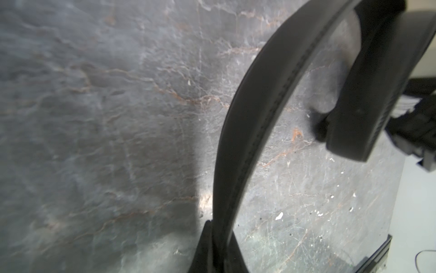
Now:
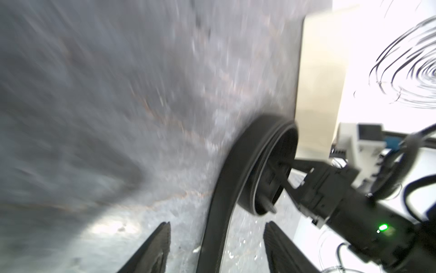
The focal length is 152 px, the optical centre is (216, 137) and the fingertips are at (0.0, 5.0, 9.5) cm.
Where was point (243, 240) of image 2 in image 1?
[331, 195]
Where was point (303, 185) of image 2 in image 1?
[410, 113]
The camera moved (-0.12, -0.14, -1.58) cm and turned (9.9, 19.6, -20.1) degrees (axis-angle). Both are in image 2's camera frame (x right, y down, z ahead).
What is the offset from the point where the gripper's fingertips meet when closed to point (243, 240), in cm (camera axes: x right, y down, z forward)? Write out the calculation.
Match in image 1: (331, 195)
Lens distortion: small
Without the rotation = (331, 195) rotated by (-9.9, -19.6, 20.1) degrees = (244, 242)
Shift in y = 242 - 240 = 2 px, too small to triangulate
Depth ~ 26.4 cm
Right of the camera ~ 4.7 cm
Down from the camera ~ 16.6 cm
Offset = (right, down, depth) - fingertips = (4.7, 16.6, 26.4) - (0.0, 5.0, 9.5) = (4.7, 11.6, 16.9) cm
If I closed now, would that point be between the fingertips? no
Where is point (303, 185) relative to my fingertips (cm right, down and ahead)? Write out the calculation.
Match in image 1: (410, 113)
Lens distortion: small
Without the rotation = (410, 113) rotated by (-9.9, -19.6, 20.1) degrees = (309, 185)
Shift in x = 309 - 303 = 6 px, too small to triangulate
Depth ~ 19.8 cm
Right of the camera ~ 11.3 cm
Down from the camera ~ 5.8 cm
Offset = (right, down, depth) - fingertips = (11.3, 5.8, 19.8) - (0.0, 5.0, 9.5) = (11.3, 0.8, 10.3) cm
If I closed now, would that point be between the fingertips? no
